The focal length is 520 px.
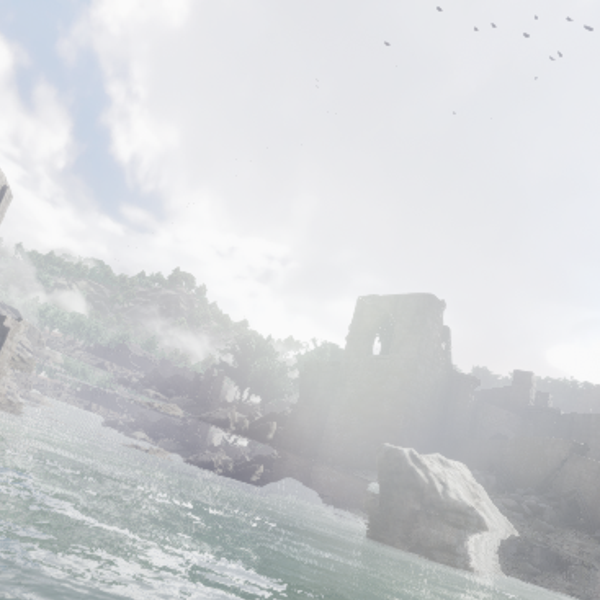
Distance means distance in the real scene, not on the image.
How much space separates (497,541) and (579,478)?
992 cm

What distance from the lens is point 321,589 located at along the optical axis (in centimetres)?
1031

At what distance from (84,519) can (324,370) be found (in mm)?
29987

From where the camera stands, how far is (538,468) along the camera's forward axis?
2394cm

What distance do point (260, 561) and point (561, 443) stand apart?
17.2 metres

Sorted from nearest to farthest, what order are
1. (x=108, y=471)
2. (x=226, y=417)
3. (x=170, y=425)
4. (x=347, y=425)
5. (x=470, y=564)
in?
(x=470, y=564)
(x=108, y=471)
(x=347, y=425)
(x=170, y=425)
(x=226, y=417)

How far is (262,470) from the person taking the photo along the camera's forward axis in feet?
94.0

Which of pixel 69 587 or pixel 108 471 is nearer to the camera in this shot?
pixel 69 587

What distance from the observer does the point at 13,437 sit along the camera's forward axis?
13.6m

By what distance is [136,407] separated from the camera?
117 feet

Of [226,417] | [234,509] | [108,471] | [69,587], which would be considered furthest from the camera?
[226,417]

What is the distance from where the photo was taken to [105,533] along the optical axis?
8378 mm

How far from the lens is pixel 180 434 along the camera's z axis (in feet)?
118

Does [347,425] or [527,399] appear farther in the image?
[527,399]

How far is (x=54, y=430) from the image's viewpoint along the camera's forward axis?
19.5 meters

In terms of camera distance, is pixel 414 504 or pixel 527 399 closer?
pixel 414 504

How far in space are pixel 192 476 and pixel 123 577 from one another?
16685mm

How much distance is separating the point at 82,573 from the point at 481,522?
1057cm

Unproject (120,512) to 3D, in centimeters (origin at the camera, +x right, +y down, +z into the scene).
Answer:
(-364, 431, 1059)

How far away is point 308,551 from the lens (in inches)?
493

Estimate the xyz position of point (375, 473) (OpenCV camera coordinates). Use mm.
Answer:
(4224, 9749, 29378)

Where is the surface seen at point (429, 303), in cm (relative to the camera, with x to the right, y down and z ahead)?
(806, 22, 3267)

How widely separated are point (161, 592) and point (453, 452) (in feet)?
91.5
